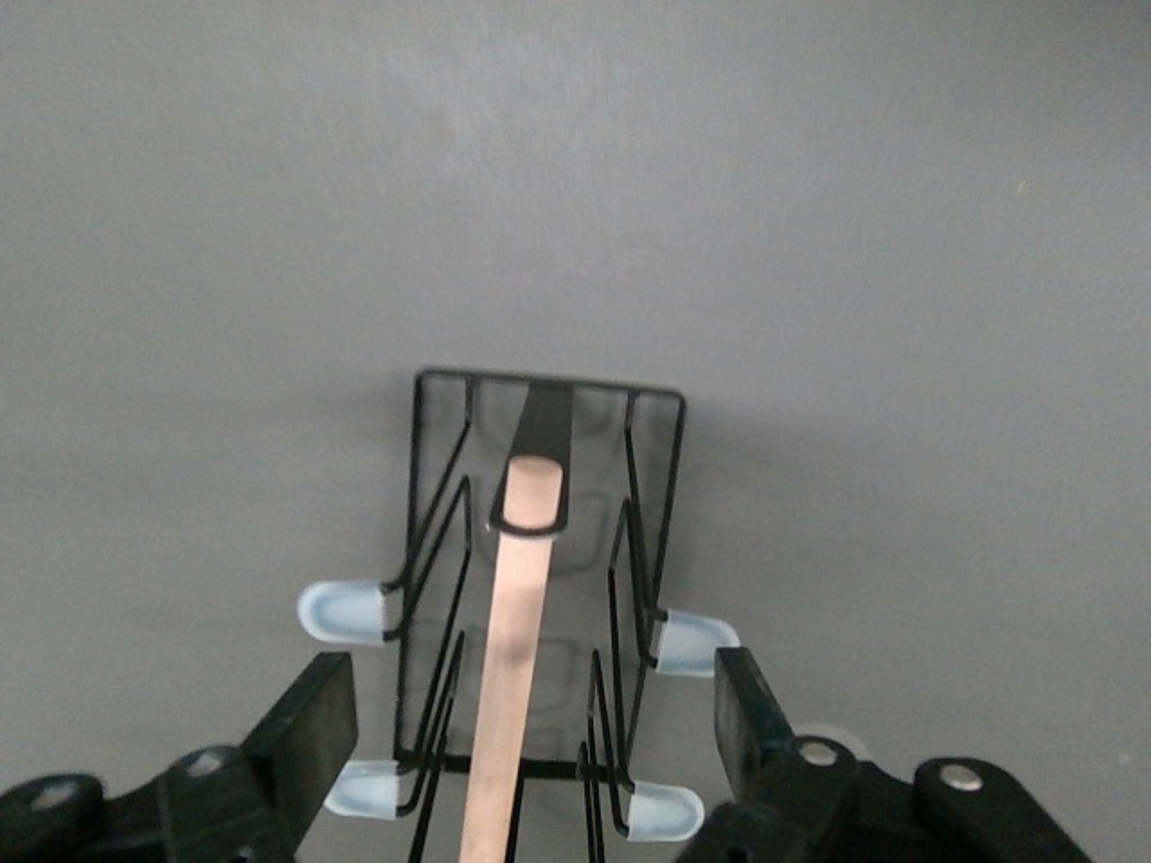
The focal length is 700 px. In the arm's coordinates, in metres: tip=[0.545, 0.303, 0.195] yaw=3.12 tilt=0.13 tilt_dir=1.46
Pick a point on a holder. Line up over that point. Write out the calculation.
Holder: at (540, 450)
Where the gripper would land: (543, 656)
Gap right in the image ≈ 0.000 m
Gap up in the image ≈ 0.052 m
Image right, in the arm's axes = (cos(yaw), sin(yaw)) = (cos(3.12), sin(3.12)) = (-1.000, 0.022)
Image up, in the arm's axes = (-sin(yaw), cos(yaw)) = (-0.022, -1.000)
Move = gap right × image right + gap up × image up = 0.000 × (-1.000, 0.022) + 0.052 × (-0.022, -1.000) = (-0.001, -0.052) m
New position = tip + move = (0.545, 0.303) + (-0.001, -0.052) = (0.544, 0.251) m
Distance to move = √((-0.001)² + (-0.052)²) = 0.052 m
Lined up before the move (within 0.02 m)? 0.052 ≥ 0.02, so no
